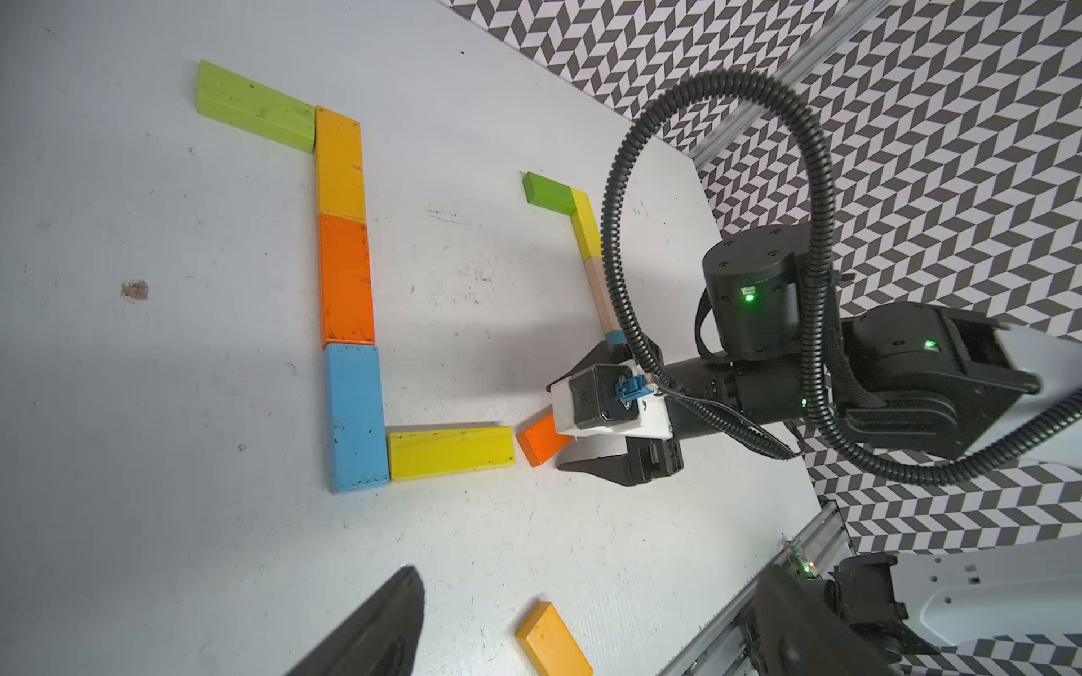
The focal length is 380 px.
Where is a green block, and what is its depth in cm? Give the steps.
Pixel: (238, 102)
Endpoints: (246, 130), (265, 86)
Size in the image = √((265 − 246)² + (130 − 86)²) = 48 px
Real size ≈ 3.3 cm
Distance from the camera = focal length × real size / size in the image = 380 × 3.3 / 48 = 26.1 cm
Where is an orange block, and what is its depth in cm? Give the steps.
Pixel: (344, 233)
Endpoints: (344, 218), (349, 343)
Size in the image = √((349 − 344)² + (343 − 218)²) = 125 px
Real size ≈ 8.8 cm
Distance from the camera = focal length × real size / size in the image = 380 × 8.8 / 125 = 26.8 cm
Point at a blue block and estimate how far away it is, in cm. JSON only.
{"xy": [358, 447], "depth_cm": 22.9}
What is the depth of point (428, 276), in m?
0.313
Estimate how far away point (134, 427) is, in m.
0.183
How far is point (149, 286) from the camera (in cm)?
20.2
